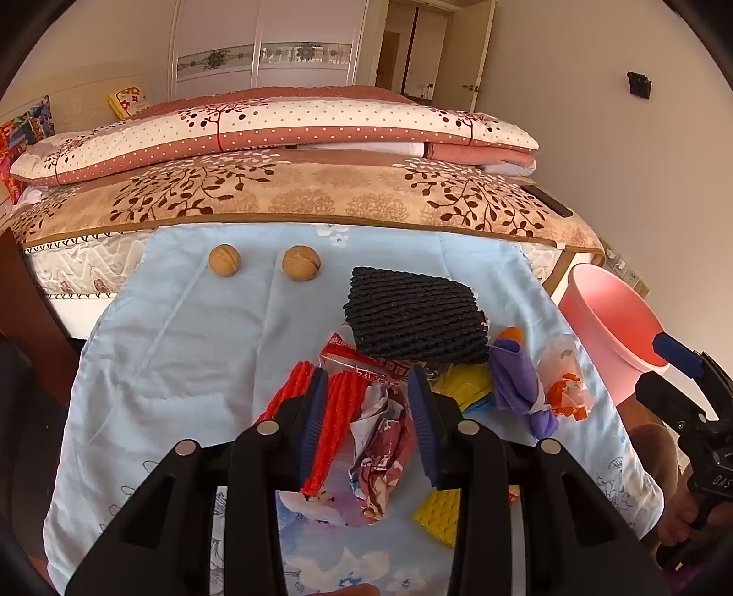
**What's the camera's distance to point (131, 241)? Use millimeters. Number only.**
395

**Give an estimate of the distance between point (154, 454) and point (179, 366). Use millimeters. Number only.**
77

**Which is more close to camera, point (203, 235) or point (576, 116)?**
point (203, 235)

